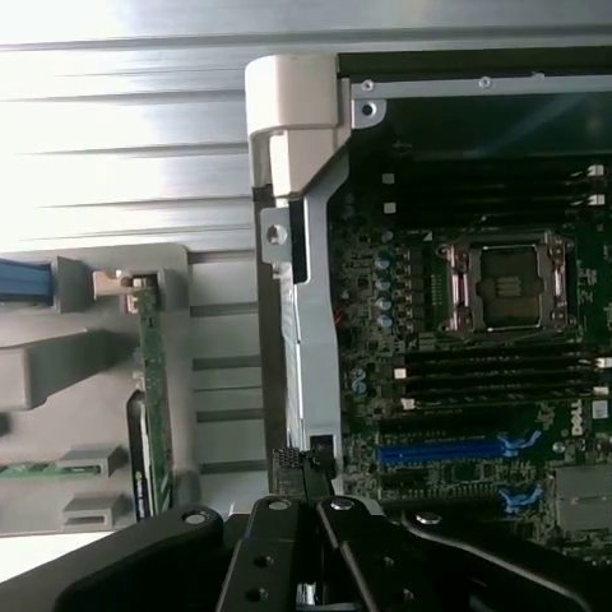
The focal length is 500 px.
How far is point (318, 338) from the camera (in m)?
0.209
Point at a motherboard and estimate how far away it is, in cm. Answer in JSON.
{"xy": [510, 292], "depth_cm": 36.0}
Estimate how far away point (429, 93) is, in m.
0.209
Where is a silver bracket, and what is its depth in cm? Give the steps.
Position in the image: (274, 219)
Edge pixels: (276, 208), (276, 263)
Size in pixels = 263 − 208 = 55 px
Real size ≈ 2.4 cm
Distance from the camera = focal length × real size / size in pixels = 500 × 2.4 / 55 = 21.8 cm
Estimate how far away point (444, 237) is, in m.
0.360
